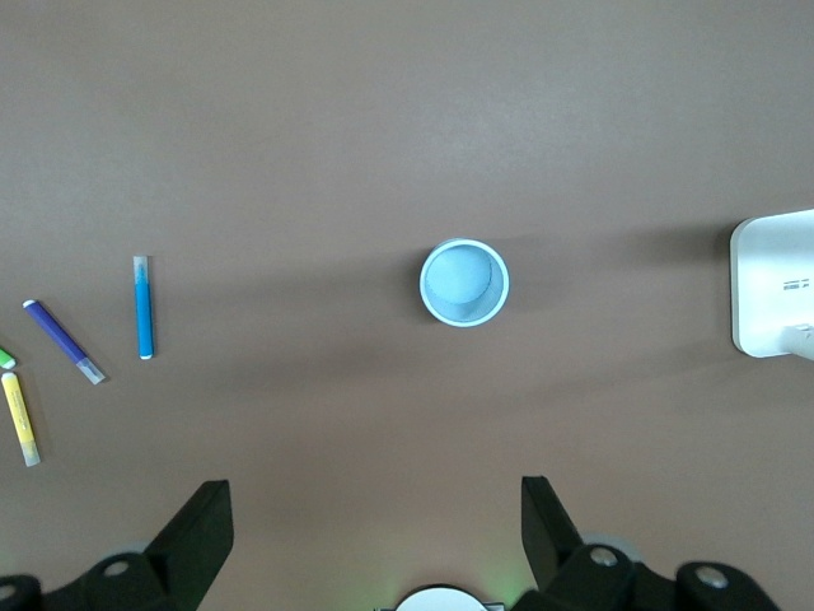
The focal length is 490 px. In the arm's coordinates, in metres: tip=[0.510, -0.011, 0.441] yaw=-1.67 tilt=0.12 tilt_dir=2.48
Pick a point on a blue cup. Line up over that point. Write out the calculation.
Blue cup: pixel (464, 276)
Going straight down, the gripper lands at: (420, 278)
Gap right in the image ≈ 0.054 m
Gap up in the image ≈ 0.003 m
Image right, in the arm's axes = (cos(yaw), sin(yaw)) = (cos(-1.67), sin(-1.67)) = (-0.099, -0.995)
Image up, in the arm's axes = (-sin(yaw), cos(yaw)) = (0.995, -0.099)
Move = gap right × image right + gap up × image up = 0.054 × (-0.099, -0.995) + 0.003 × (0.995, -0.099) = (-0.002, -0.054) m
New position = tip + move = (0.510, -0.011) + (-0.002, -0.054) = (0.508, -0.065) m
Length of the move = √((-0.002)² + (-0.054)²) = 0.054 m
Lined up already (within 0.02 m)? 0.054 ≥ 0.02, so no
